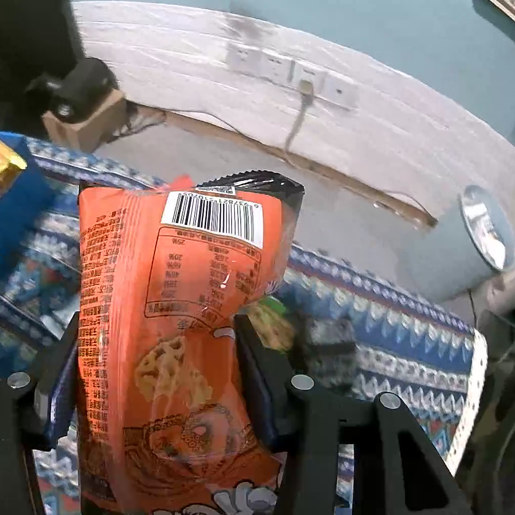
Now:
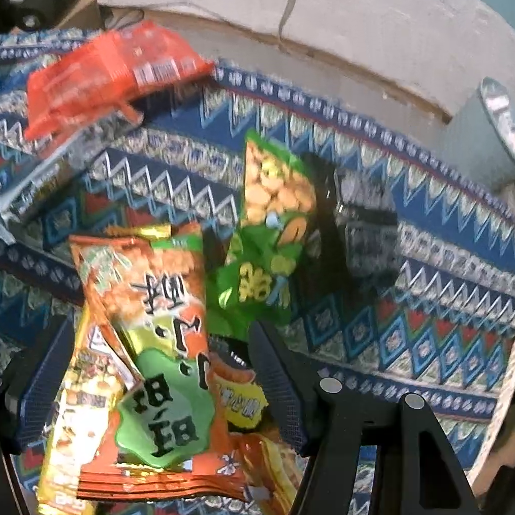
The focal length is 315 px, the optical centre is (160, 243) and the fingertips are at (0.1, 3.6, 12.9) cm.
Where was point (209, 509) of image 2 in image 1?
out of view
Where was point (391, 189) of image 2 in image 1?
[356, 322]
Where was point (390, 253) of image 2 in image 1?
[345, 372]
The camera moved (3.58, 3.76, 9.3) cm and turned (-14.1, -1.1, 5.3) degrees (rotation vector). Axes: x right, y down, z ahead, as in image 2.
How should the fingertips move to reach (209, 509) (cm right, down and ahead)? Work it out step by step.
Same point in image 1: out of view, so can't triangulate
Estimated depth ≈ 16.5 cm
Right of the camera ≈ 3.6 cm
Down from the camera ≈ 19.3 cm
Offset = (right, down, depth) - fingertips = (3.6, 19.3, 16.5) - (0.1, 3.6, 12.9) = (3.5, 15.7, 3.6) cm
Between the fingers? no
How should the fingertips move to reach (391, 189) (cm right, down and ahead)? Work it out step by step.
Same point in image 1: (356, 322)
Lens distortion: too large to triangulate
Estimated depth ≈ 21.1 cm
Right of the camera ≈ 19.7 cm
Down from the camera ≈ -4.6 cm
Offset = (right, down, depth) - fingertips = (19.7, -4.6, 21.1) - (0.1, 3.6, 12.9) = (19.6, -8.2, 8.2) cm
Between the fingers? no
